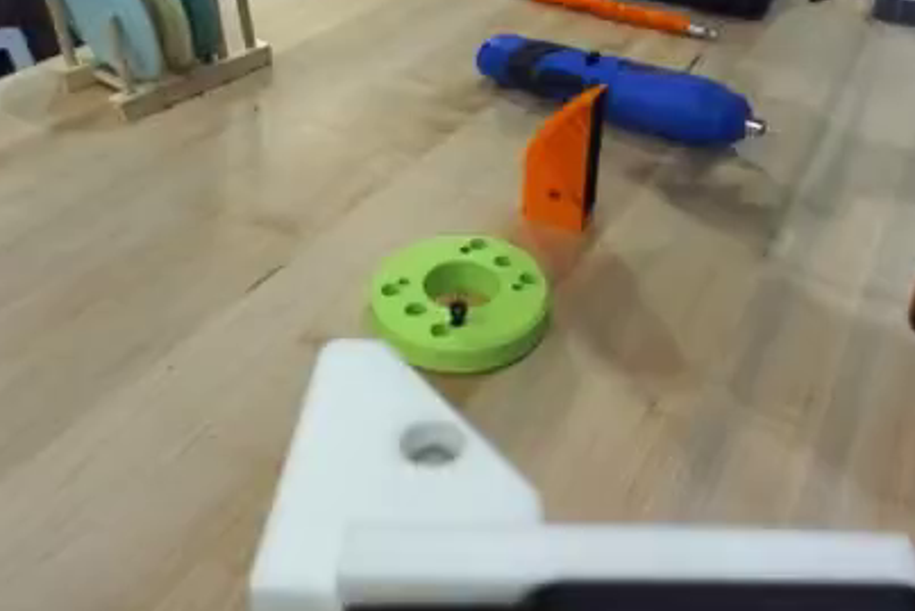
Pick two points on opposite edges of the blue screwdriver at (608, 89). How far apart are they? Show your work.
Actual span ~ 21.5 cm
Edge pixels: (477, 56), (763, 128)
Span in the image = sqrt((763 - 477)**2 + (128 - 56)**2) = 295 px
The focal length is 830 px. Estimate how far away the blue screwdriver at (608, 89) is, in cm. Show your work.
Distance from the camera = focal length * actual span / span in the image = 830 * 21.5 / 295 = 60.5 cm
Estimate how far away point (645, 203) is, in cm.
51.8
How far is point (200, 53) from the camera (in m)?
0.59
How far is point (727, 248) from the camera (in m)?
0.48
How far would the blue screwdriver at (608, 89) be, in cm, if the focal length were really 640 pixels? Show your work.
Distance from the camera = focal length * actual span / span in the image = 640 * 21.5 / 295 = 46.6 cm
